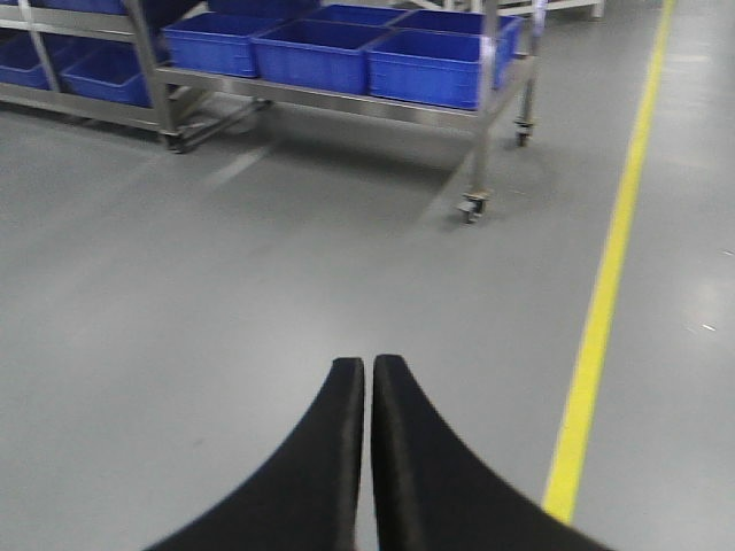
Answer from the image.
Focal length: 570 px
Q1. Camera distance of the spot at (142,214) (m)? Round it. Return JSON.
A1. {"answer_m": 2.2}

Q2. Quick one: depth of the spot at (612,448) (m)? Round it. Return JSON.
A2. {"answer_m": 1.3}

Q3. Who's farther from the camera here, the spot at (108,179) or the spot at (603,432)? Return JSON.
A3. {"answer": "spot at (108,179)"}

